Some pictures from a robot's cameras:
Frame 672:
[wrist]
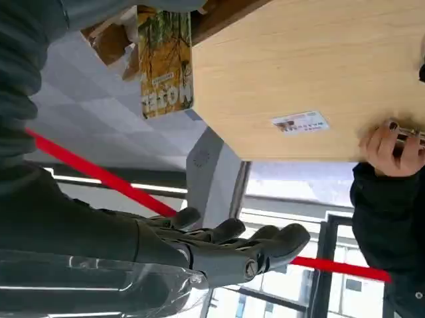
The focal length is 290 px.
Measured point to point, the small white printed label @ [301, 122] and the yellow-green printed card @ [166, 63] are thirty-three centimetres apart.
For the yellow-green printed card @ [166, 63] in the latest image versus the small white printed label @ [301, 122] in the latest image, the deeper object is the small white printed label.
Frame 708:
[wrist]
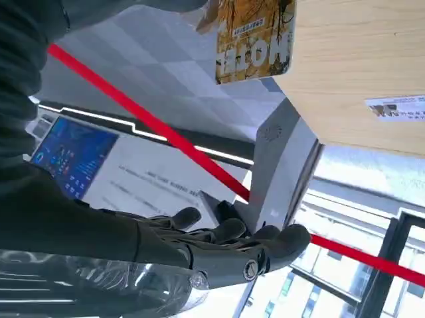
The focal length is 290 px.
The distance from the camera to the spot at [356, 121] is forty-four centimetres.
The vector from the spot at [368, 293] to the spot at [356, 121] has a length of three hundred seventeen centimetres.
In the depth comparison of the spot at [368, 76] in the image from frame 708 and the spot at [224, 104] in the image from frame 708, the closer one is the spot at [368, 76] in the image from frame 708.
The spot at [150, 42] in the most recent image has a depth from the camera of two hundred thirty-six centimetres.
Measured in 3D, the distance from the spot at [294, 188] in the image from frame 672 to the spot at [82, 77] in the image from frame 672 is two hundred twenty-five centimetres.
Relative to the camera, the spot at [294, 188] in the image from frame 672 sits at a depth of three hundred seven centimetres.
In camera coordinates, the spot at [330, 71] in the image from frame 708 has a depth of thirty-seven centimetres.
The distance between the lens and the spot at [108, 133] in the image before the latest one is three hundred eight centimetres.
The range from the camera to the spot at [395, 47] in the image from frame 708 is twenty-eight centimetres.
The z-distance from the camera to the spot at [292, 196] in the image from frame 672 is three hundred thirty-four centimetres.
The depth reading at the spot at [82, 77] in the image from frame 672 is two hundred fourteen centimetres.
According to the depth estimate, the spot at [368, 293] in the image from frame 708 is two hundred eighty-eight centimetres from the camera.
